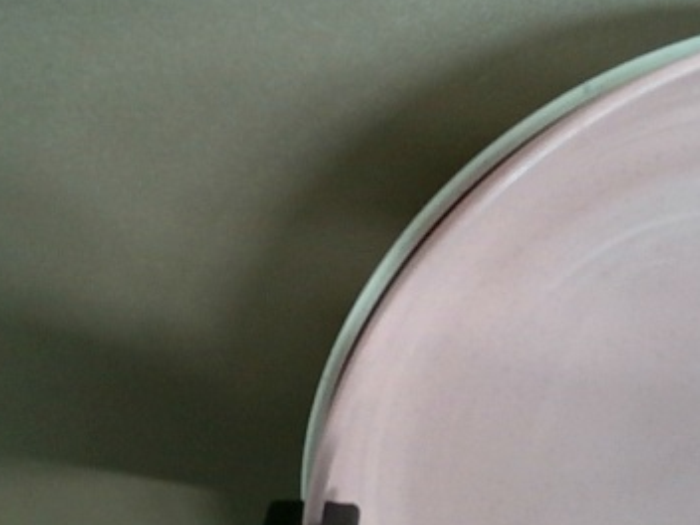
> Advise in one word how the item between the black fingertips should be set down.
Gently
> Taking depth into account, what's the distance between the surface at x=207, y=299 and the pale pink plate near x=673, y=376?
11.1 cm
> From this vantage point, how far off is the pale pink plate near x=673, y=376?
18.3 cm
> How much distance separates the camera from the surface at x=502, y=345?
16.9 cm
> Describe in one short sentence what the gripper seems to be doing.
The gripper seems to be grasping the edge of a pink plate.
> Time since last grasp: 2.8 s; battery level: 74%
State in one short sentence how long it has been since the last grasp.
It has been 2.8 s since the last grasp.
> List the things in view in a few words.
Pink plate, pale green rim beneath it, black gripper tips, grey-green surface
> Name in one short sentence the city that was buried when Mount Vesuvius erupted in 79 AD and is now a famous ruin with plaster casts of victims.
The city was Pompeii.
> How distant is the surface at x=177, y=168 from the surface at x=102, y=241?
2.2 cm
